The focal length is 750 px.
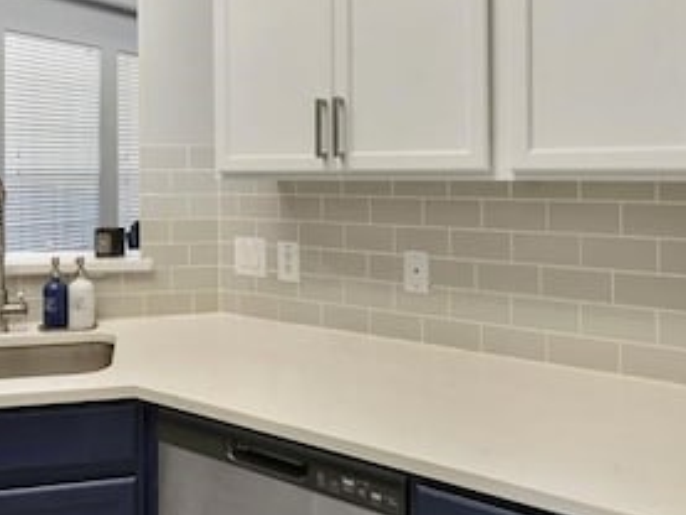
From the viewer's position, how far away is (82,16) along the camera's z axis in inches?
201

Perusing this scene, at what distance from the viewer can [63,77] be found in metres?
5.04

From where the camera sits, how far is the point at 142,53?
2.27 metres

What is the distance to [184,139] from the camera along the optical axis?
7.56ft

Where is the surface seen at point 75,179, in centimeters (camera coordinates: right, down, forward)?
(-193, -56, 517)

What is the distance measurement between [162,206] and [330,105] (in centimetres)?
82

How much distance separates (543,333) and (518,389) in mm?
250

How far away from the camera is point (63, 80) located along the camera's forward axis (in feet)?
16.6

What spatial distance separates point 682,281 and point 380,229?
0.75m

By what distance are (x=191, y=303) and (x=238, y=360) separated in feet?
1.88

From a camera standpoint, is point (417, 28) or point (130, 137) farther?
point (130, 137)

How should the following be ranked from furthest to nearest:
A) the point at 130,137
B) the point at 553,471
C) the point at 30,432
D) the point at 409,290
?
the point at 130,137, the point at 409,290, the point at 30,432, the point at 553,471

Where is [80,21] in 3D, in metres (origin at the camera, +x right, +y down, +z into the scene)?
(-1.91, -1.72, 5.10)

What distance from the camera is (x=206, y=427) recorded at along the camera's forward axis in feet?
5.15

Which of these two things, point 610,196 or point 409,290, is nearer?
point 610,196

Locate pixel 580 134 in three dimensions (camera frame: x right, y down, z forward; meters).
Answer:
(0.44, -0.24, 1.46)

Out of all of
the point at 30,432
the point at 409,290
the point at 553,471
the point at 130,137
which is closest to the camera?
the point at 553,471

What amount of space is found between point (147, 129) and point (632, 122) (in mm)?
1468

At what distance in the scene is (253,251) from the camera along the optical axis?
232 cm

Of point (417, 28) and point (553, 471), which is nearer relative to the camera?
point (553, 471)

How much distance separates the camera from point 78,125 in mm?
5178

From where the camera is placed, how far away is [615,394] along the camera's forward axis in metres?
1.63

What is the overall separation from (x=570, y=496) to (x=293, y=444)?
505mm
